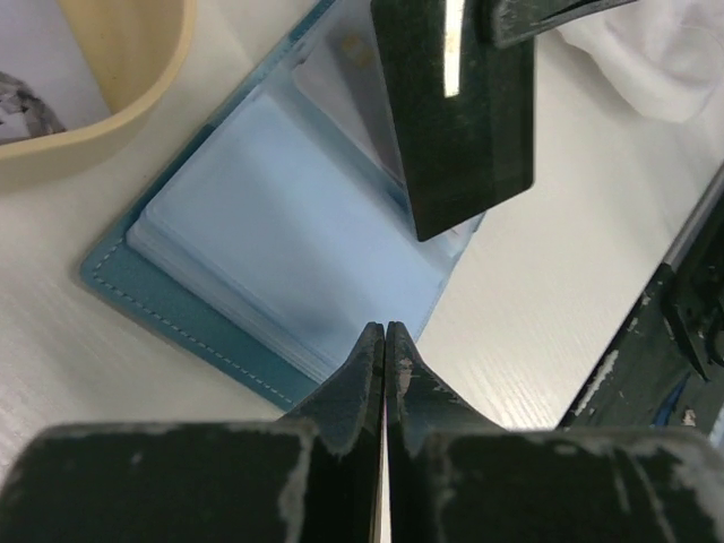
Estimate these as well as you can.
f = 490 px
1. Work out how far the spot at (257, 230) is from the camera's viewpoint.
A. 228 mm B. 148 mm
B.
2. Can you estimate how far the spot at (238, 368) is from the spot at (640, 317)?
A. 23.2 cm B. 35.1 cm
A.
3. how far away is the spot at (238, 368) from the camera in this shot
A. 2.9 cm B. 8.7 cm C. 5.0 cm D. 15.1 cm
D.
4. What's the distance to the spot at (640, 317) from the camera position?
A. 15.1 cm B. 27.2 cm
B.
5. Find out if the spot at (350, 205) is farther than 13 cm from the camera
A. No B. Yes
B.
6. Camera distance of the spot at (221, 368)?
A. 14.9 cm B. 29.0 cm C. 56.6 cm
A.
